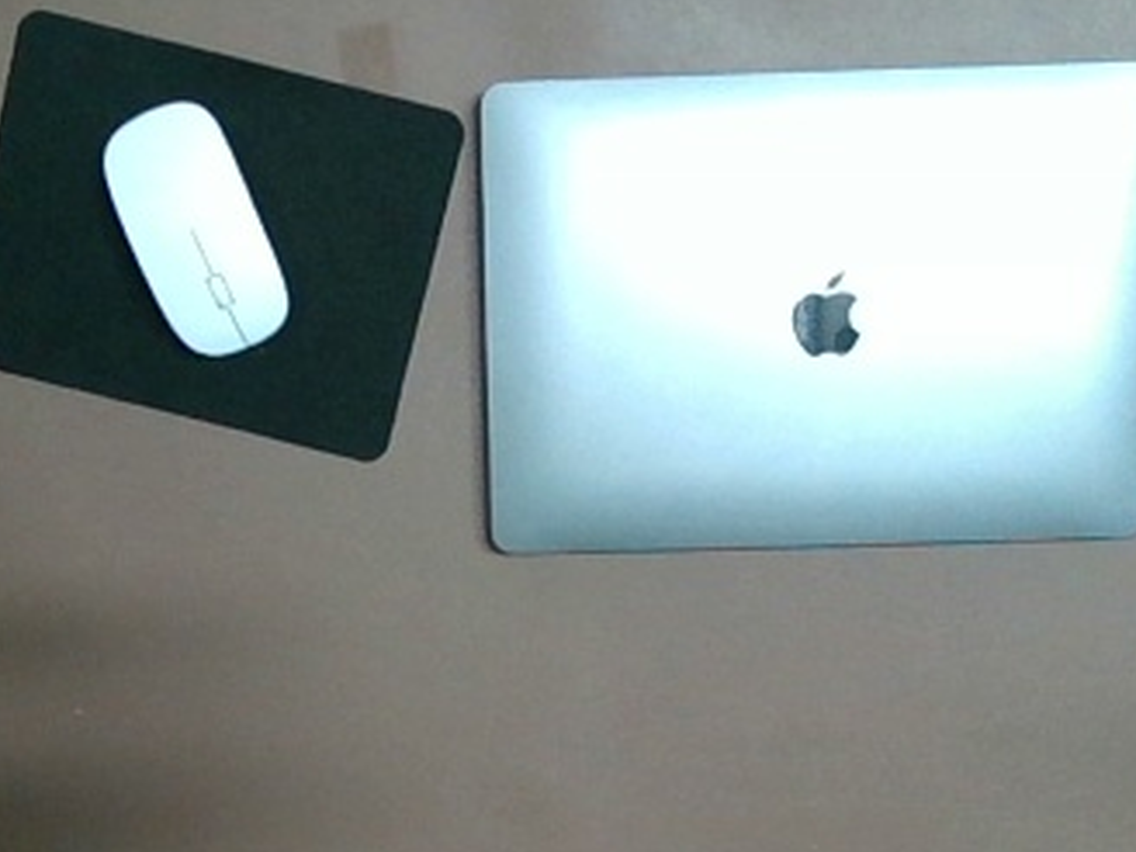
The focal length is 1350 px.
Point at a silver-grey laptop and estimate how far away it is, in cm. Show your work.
Position in the image: (805, 306)
Edges: (823, 74), (836, 541)
Size in pixels = √((836 - 823)² + (541 - 74)²) = 467 px
Real size ≈ 20.8 cm
Depth = focal length × real size / size in pixels = 1350 × 20.8 / 467 = 60.1 cm
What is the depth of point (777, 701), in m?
0.638
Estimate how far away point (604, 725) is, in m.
0.643
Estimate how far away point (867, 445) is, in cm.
61.1
